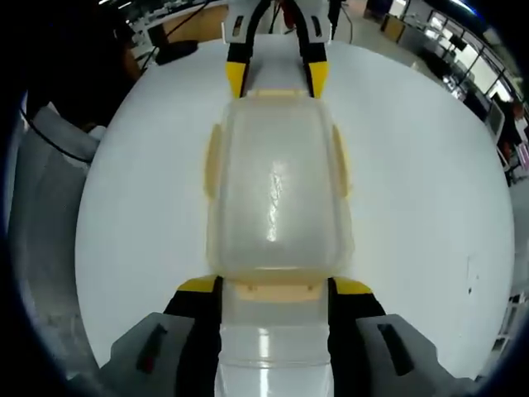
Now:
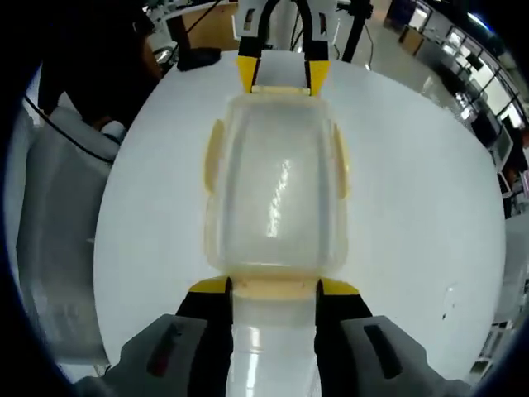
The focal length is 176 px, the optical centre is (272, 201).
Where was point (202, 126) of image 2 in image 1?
[176, 105]
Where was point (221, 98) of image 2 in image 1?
[196, 78]
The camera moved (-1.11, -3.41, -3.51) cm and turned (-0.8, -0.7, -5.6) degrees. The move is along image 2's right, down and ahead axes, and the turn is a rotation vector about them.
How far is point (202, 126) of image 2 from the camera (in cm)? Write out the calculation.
Same point in image 1: (176, 105)
Lens distortion: too large to triangulate
Depth by eye ≈ 20.8 cm
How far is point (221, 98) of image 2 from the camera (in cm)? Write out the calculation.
Same point in image 1: (196, 78)
Lens distortion: too large to triangulate
Depth by eye ≈ 22.3 cm
